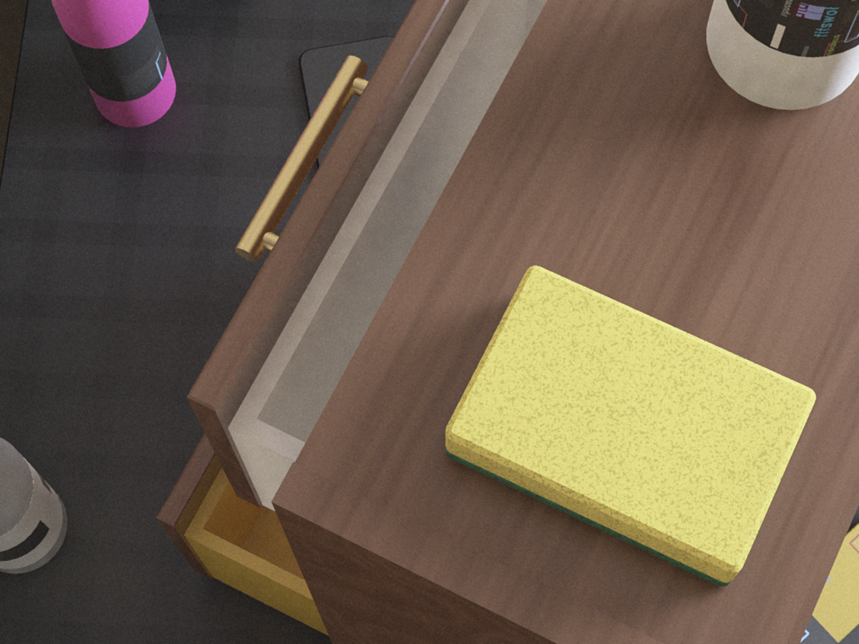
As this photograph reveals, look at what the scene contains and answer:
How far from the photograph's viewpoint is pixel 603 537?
56.6 centimetres

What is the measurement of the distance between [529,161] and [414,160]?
8.6cm

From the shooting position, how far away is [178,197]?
46.71 inches

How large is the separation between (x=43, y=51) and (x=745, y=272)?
768mm

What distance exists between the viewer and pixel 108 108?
118.5 cm

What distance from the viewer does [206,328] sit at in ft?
3.780

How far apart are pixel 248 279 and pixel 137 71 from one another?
0.531 ft

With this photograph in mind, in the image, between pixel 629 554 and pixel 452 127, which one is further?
pixel 452 127

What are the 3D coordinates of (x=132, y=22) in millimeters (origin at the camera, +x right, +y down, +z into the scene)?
(-194, -196, 1087)

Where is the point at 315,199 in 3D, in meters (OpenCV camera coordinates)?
(-0.043, -0.046, 0.630)

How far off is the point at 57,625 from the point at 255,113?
0.389 metres

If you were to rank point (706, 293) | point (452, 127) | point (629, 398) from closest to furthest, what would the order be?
point (629, 398) → point (706, 293) → point (452, 127)

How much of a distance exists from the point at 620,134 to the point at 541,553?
0.161 meters

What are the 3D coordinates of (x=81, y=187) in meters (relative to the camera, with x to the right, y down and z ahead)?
(-0.249, -0.096, 1.190)

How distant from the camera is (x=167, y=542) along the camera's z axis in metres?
1.101

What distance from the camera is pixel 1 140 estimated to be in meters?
1.313

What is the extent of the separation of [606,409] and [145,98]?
0.697m

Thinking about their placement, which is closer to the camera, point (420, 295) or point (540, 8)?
point (420, 295)

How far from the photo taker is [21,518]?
100.9cm

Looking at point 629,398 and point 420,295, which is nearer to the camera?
point 629,398

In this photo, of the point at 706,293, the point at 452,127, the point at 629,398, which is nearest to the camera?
the point at 629,398

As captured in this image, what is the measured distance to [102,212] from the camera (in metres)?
1.183

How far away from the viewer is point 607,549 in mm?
565
